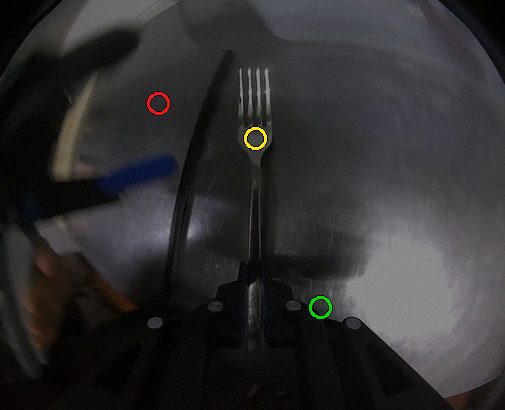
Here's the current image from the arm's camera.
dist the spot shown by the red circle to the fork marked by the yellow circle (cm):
12.0
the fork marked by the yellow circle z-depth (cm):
12.5
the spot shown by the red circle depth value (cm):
15.5
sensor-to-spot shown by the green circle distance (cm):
11.0
